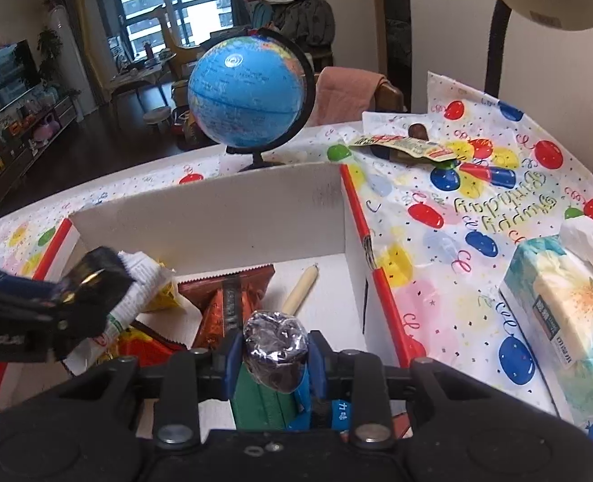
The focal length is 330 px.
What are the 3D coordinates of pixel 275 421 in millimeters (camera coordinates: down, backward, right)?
(120, -202, -13)

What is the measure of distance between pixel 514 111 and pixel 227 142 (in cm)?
40.5

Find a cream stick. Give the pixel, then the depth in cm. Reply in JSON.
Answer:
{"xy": [303, 288], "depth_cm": 31.2}

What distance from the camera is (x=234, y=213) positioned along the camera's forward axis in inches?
12.01

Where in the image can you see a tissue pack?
(571, 312)

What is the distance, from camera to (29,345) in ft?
0.314

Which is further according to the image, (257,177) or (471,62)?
(471,62)

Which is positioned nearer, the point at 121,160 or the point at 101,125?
the point at 121,160

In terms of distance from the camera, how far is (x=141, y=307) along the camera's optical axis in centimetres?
24.3

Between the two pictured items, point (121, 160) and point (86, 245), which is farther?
point (121, 160)

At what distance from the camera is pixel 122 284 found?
171mm

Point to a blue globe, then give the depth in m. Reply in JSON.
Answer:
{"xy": [248, 92], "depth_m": 0.315}

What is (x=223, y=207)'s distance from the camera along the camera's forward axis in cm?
29.9

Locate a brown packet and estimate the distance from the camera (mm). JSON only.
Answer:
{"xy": [233, 299], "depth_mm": 247}

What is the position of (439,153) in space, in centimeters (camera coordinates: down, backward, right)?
(-12.2, -42.2, 19.7)

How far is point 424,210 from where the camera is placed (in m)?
0.372

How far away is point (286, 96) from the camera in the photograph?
0.338m

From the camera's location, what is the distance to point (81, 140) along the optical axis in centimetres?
296.2

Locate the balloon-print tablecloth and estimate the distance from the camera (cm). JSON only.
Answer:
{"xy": [484, 204], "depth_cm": 37.3}

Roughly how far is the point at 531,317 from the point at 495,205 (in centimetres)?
18.0

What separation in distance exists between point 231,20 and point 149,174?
175.85 inches

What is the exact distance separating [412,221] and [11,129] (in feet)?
12.258
